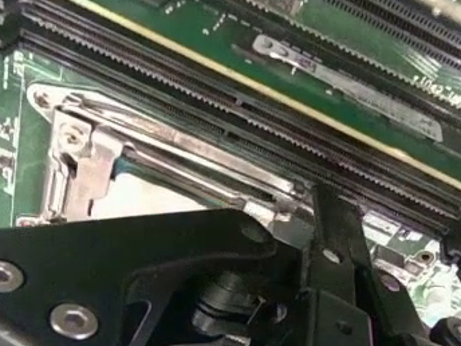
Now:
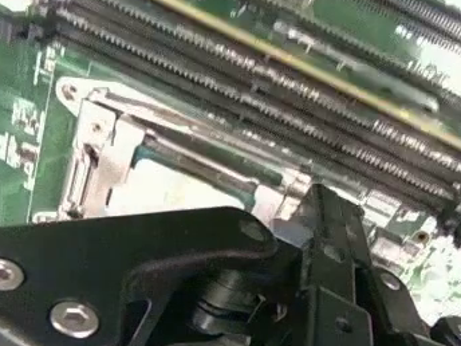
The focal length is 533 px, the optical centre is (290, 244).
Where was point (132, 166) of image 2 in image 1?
[112, 178]
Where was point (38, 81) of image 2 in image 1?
[8, 85]
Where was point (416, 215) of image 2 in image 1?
[419, 236]
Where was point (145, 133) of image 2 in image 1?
[124, 145]
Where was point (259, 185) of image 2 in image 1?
[248, 201]
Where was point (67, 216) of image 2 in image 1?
[50, 223]
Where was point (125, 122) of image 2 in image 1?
[102, 133]
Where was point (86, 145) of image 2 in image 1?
[63, 154]
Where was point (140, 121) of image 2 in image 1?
[117, 132]
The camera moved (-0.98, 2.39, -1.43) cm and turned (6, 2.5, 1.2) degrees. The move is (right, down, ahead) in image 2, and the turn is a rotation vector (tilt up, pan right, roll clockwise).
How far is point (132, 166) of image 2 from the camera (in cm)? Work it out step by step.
In image 1: (112, 178)
Lens distortion: small
With the camera's turn undone = (112, 178) rotated by (-6, -2.5, -1.2) degrees = (86, 238)
Shift in y = 238 - 166 = 72 px
Pixels from centre = 238 - 244 = -6 px
Depth = (focal length * move down - pixels from centre * move ahead) / shift = (533 * 2.39 - (-6) * (-1.43)) / 72 = (1273.87 - 8.58) / 72 = 1265.29 / 72 = 17.6 cm
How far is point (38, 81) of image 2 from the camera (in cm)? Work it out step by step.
In image 1: (8, 85)
Lens distortion: small
With the camera's turn undone = (8, 85) rotated by (-6, -2.5, -1.2) degrees = (-18, 147)
Shift in y = 147 - 81 = 66 px
Pixels from centre = 147 - 244 = -97 px
Depth = (focal length * move down - pixels from centre * move ahead) / shift = (533 * 2.39 - (-97) * (-1.43)) / 66 = (1273.87 - 138.71) / 66 = 1135.16 / 66 = 17.2 cm
